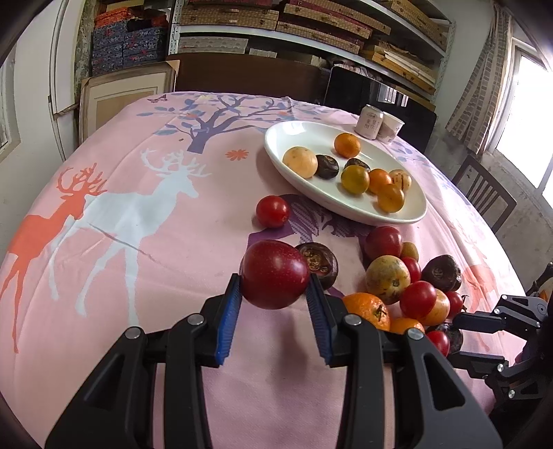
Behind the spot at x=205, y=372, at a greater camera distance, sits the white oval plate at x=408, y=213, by 14.8 cm.
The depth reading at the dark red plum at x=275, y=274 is 10.0 cm.
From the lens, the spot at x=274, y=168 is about 27.3 cm away.
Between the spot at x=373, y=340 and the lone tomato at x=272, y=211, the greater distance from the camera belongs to the lone tomato at x=272, y=211.
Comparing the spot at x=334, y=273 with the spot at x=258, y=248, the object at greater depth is the spot at x=334, y=273.
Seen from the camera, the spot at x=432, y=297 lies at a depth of 11.9 cm.
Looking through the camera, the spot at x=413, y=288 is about 13.2 cm away.
